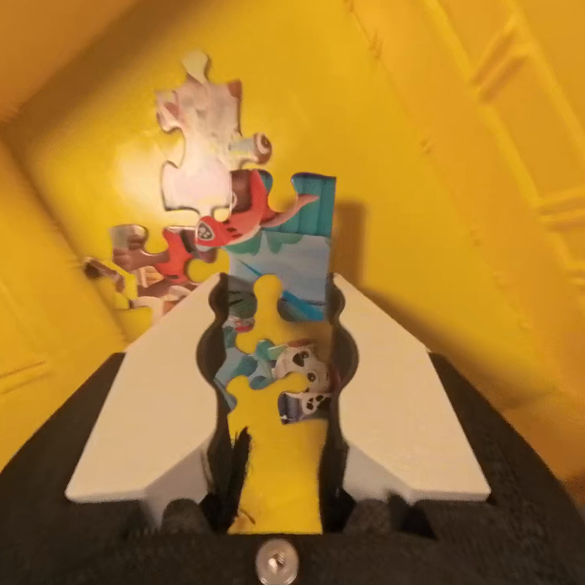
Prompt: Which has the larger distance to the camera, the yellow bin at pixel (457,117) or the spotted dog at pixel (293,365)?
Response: Looks like the spotted dog.

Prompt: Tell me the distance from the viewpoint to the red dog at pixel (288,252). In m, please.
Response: 0.150 meters from the camera.

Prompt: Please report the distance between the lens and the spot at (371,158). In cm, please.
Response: It's 17.4 centimeters away.

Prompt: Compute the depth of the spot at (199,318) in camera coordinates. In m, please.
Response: The camera is 0.105 meters from the spot at (199,318).

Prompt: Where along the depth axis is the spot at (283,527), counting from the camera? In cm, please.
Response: That's 18.6 centimeters.

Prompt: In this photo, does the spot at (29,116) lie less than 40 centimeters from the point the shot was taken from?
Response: Yes

